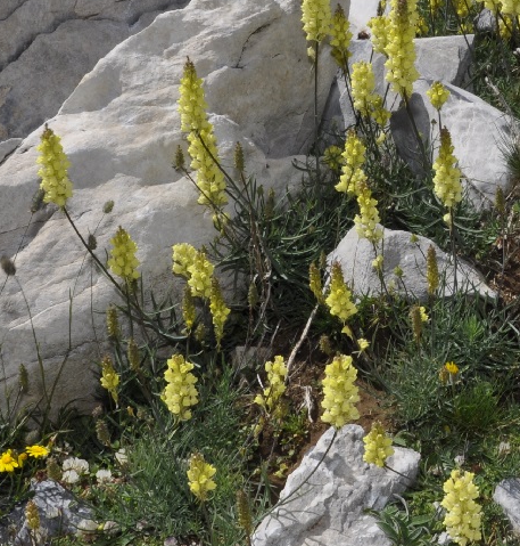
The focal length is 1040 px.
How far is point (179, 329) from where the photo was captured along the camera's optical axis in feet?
17.3

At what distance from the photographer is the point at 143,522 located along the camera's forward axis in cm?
454

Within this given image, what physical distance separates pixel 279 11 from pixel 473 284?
214cm

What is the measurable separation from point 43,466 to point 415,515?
69.6 inches

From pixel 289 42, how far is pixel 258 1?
11.8 inches

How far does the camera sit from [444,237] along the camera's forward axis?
18.2 feet

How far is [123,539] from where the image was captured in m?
4.49

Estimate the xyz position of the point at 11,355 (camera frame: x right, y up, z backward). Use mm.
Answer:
(-1184, -388, -5121)

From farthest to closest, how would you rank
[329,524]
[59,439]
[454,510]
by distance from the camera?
[59,439]
[329,524]
[454,510]

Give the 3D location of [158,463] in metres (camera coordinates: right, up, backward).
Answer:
(-0.43, -0.82, -4.60)

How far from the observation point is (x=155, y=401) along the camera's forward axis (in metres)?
5.00

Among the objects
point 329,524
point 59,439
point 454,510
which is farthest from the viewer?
point 59,439

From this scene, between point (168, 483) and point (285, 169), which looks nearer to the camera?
point (168, 483)

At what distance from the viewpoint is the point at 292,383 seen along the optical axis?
5.14 meters

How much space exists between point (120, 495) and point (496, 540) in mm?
1624

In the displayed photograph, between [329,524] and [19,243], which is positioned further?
[19,243]

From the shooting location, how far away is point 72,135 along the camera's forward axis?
18.8ft

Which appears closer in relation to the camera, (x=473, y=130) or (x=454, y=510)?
(x=454, y=510)

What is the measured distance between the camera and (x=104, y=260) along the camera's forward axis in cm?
533

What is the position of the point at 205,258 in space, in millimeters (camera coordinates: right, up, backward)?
(-245, 68, -4743)

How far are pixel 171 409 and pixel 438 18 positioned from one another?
4.06 m

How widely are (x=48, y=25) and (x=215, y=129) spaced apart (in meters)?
2.09

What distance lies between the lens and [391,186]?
5750mm
